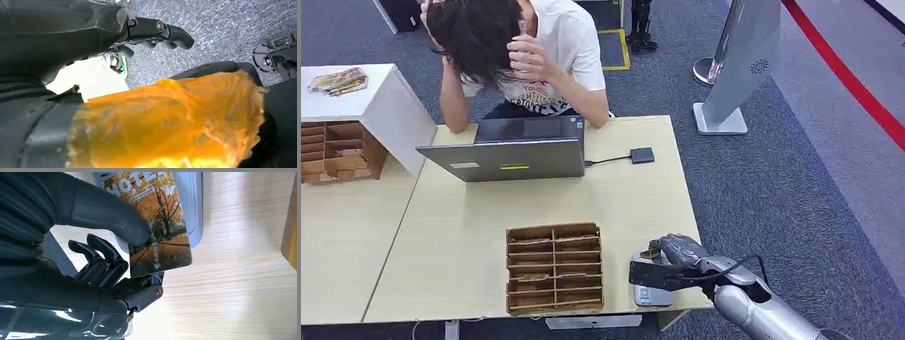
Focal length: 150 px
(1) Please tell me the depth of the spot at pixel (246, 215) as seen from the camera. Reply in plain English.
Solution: Looks like 5.8 inches.
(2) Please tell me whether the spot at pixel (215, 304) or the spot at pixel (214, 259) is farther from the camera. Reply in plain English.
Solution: The spot at pixel (215, 304) lies farther out.
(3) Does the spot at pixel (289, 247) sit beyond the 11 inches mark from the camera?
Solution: no
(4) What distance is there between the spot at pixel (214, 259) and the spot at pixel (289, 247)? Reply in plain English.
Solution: Roughly 2.9 inches in a straight line.
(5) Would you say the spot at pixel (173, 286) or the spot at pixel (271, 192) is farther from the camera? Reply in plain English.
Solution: the spot at pixel (173, 286)
